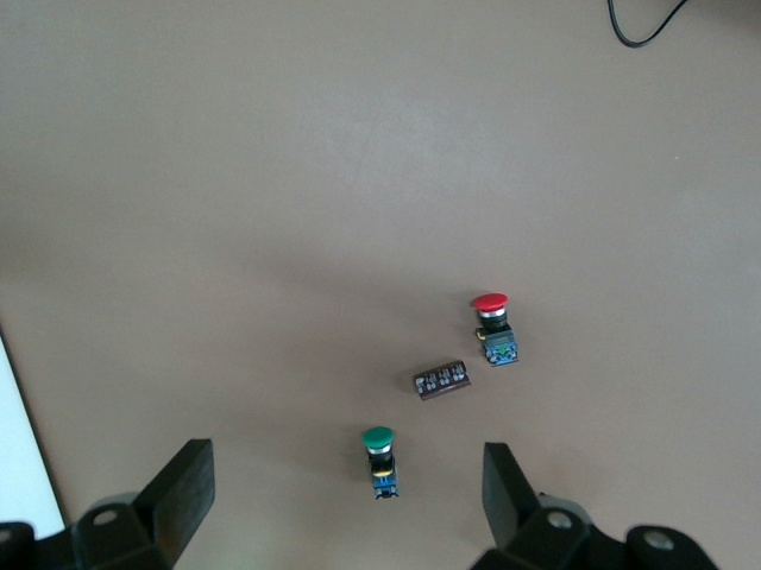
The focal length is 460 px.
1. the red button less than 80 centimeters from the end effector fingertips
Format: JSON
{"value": true}
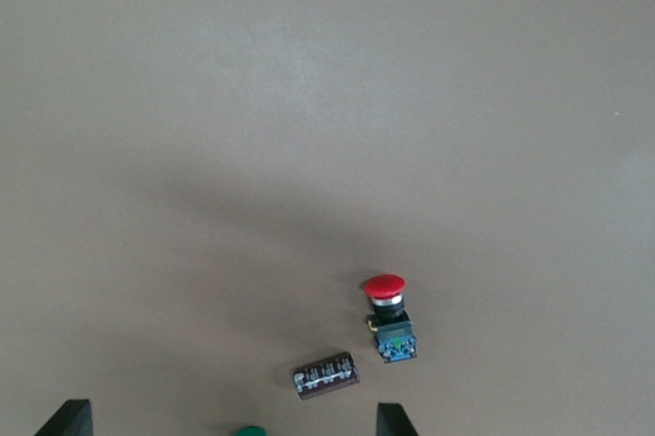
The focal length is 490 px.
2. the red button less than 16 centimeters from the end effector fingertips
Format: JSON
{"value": false}
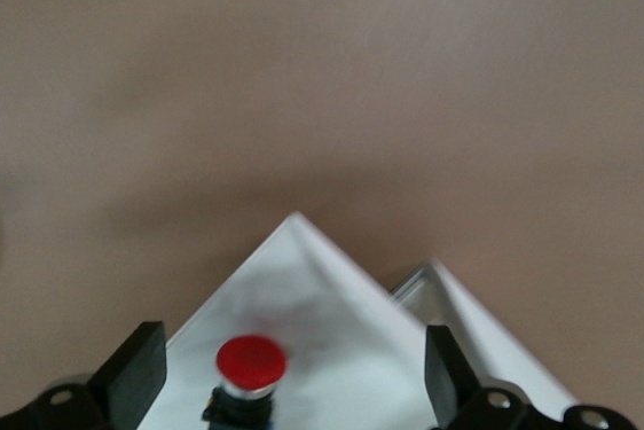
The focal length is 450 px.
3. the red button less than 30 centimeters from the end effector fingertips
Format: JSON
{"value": true}
